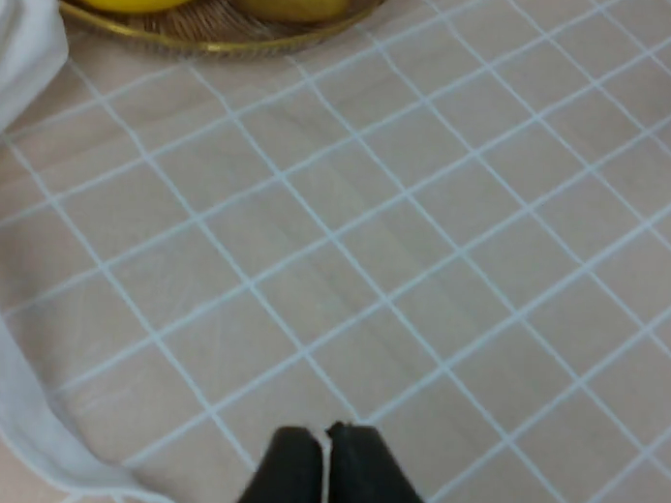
[request] Please determine whether the spot at <245, 445> is closer to the camera than the spot at <276, 66>.
[reply] Yes
[request] Give me the depth of the spot at <68, 191>. In inches, please. Number only.
[reply] 14.6
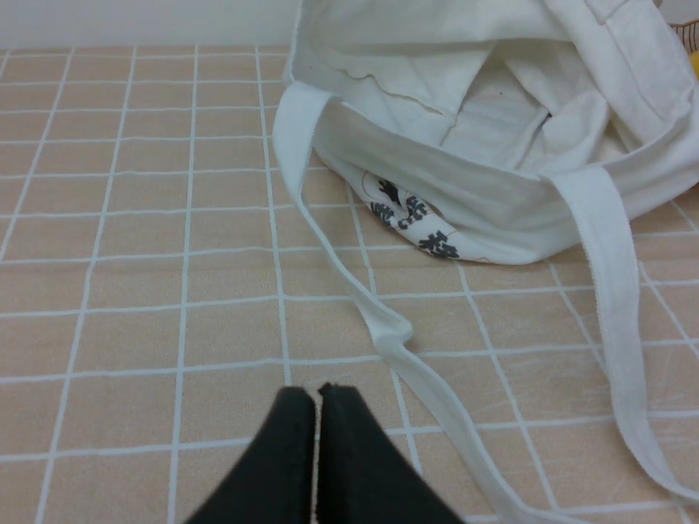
[request] Please determine whether the spot at <26, 24> is closer to the camera than the spot at <533, 139>.
[reply] No
[request] Give me the depth of the spot at <183, 118>. In inches, please. Number only.
[reply] 17.4
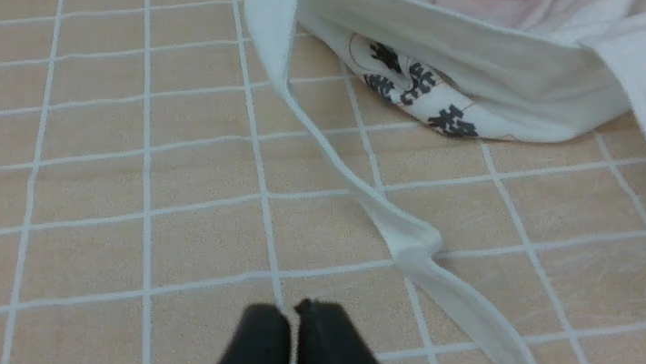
[request] Please determine whether the spot at <78, 40> is closer to the camera than the spot at <250, 142>.
[reply] No
[request] Give me the depth of the spot at <250, 247>. In inches, please. Number only.
[reply] 12.1
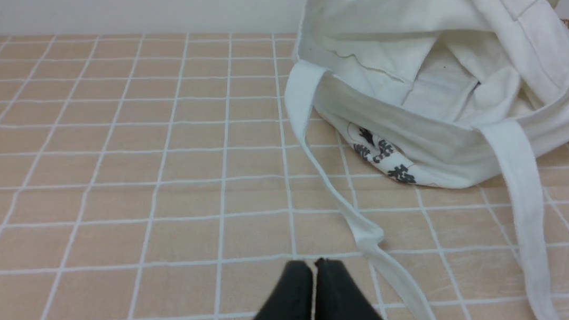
[request] Please determine whether the spot at <355, 66> is closer to the camera than the spot at <559, 164>.
[reply] No
[request] Give me the depth of the spot at <223, 94>. In inches, please. Number only.
[reply] 17.6
